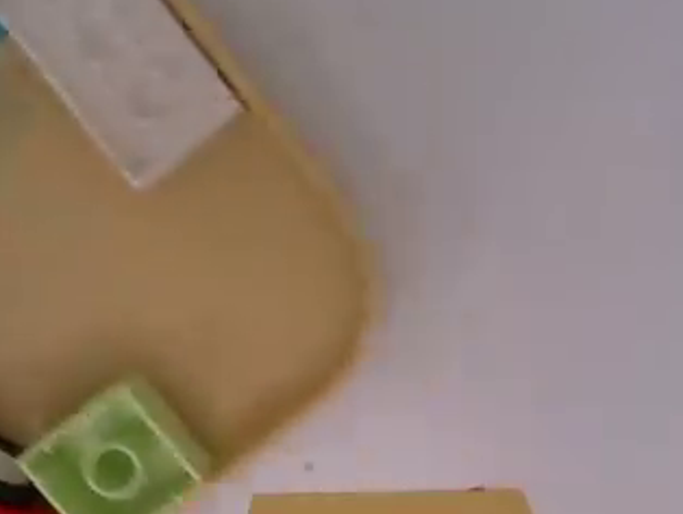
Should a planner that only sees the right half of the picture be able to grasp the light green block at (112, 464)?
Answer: no
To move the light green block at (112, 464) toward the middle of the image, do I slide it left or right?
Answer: right
